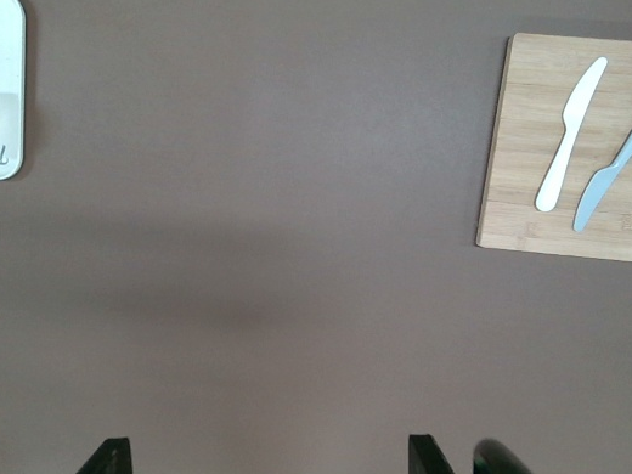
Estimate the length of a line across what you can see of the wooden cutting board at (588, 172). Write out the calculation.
Physical size ≈ 23.7 cm
Edge pixels: (581, 255), (600, 41)
Size in pixels = √((600 − 581)² + (255 − 41)²) = 215 px
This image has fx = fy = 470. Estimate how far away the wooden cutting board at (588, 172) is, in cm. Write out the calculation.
Distance = focal length × physical size ÷ size in pixels = 470 × 23.7 ÷ 215 = 51.8 cm
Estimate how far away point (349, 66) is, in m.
0.54
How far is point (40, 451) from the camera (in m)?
0.66
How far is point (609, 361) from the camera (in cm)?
59.5
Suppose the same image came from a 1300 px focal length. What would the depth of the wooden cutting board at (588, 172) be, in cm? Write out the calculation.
Distance = focal length × physical size ÷ size in pixels = 1300 × 23.7 ÷ 215 = 143.3 cm
